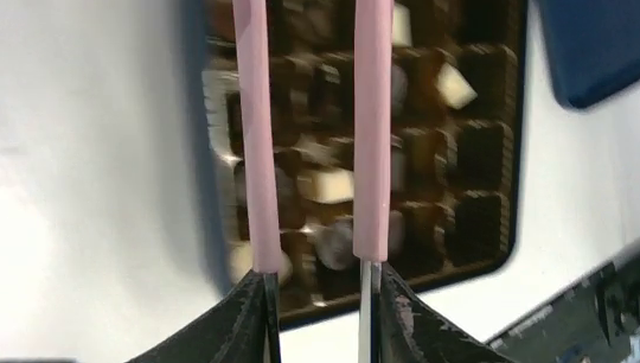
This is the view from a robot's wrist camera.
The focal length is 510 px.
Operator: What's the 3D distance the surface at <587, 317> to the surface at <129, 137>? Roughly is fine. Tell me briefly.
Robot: Around 411mm, point to point.
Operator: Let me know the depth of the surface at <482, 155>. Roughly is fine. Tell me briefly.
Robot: It's roughly 306mm from the lens.
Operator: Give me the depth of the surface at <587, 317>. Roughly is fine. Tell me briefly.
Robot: The depth is 449mm.
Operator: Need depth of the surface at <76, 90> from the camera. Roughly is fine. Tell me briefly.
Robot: Around 252mm.
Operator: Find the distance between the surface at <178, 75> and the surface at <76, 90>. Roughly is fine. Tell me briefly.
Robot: Roughly 49mm in a straight line.
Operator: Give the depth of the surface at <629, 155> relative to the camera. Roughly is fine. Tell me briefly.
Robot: Roughly 427mm.
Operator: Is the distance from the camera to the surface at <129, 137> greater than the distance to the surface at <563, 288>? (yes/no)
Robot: No
